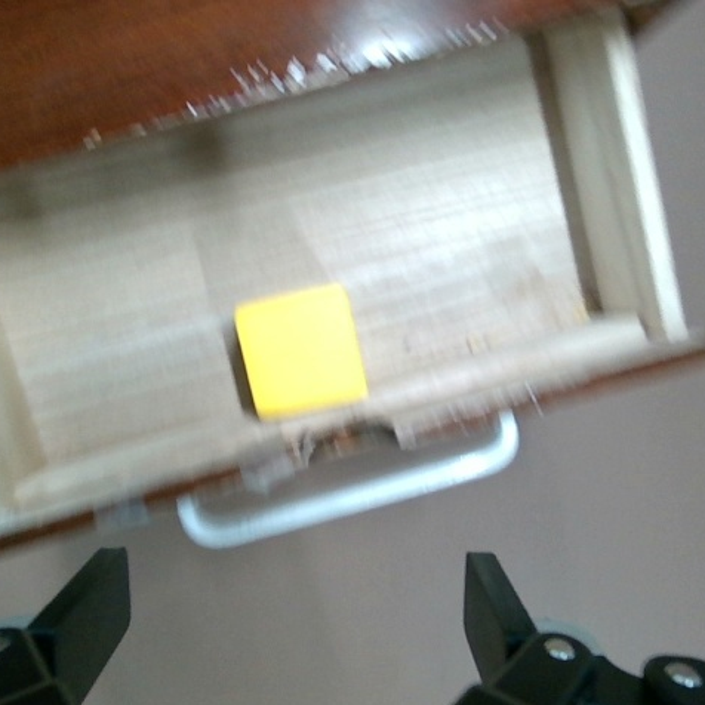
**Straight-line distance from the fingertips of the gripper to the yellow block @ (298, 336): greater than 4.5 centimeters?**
Yes

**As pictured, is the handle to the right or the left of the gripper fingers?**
Left

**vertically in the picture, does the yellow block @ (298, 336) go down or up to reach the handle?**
Down

